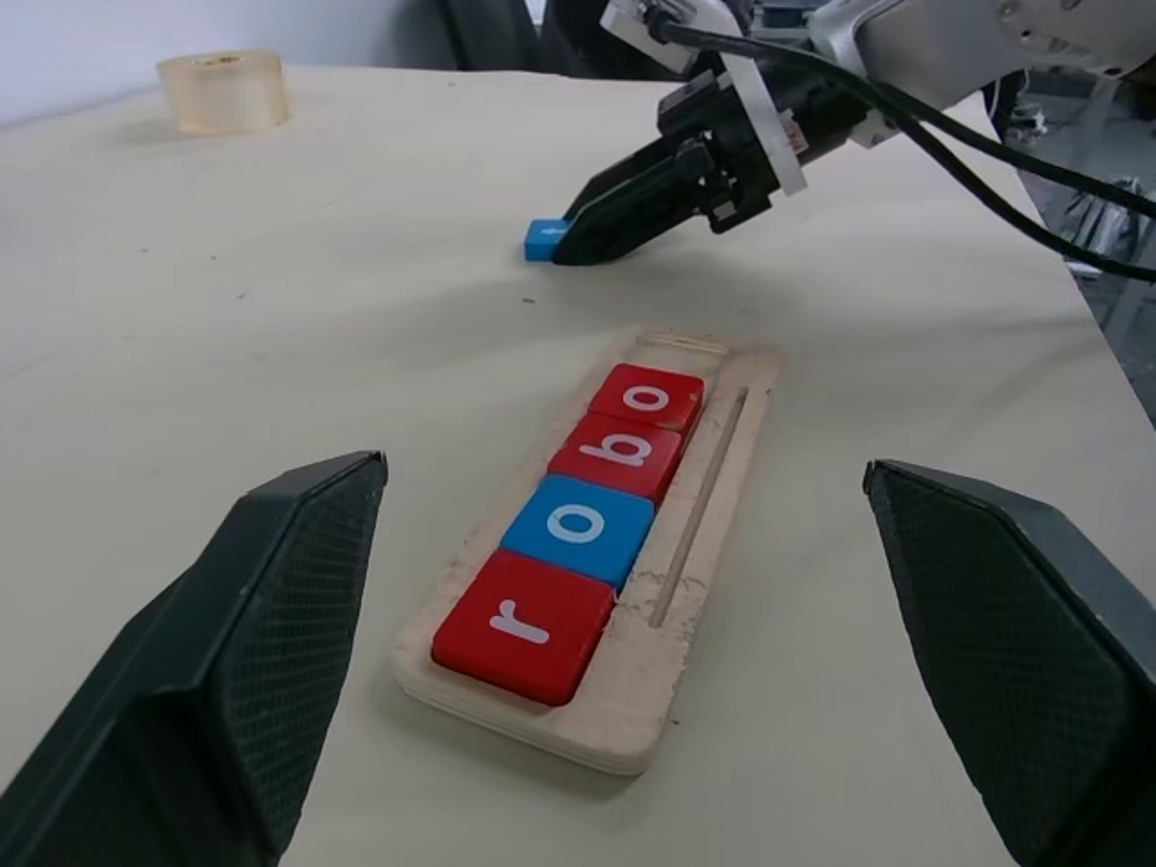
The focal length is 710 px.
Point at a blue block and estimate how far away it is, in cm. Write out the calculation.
Position in the image: (584, 528)
Edge pixels: (526, 504), (640, 549)
Apparent span = √((640 - 526)² + (549 - 504)²) = 123 px
Real span ≈ 3.1 cm
Depth = focal length · real span / apparent span = 710 · 3.1 / 123 = 17.9 cm
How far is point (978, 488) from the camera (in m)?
0.081
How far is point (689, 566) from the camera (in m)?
0.164
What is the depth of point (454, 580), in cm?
16.0
